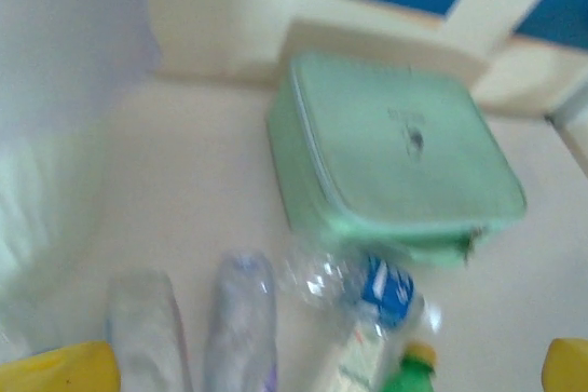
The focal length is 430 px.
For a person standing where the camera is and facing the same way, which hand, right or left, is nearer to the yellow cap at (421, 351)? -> Right.
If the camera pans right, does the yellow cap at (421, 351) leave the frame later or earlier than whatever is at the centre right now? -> Later.
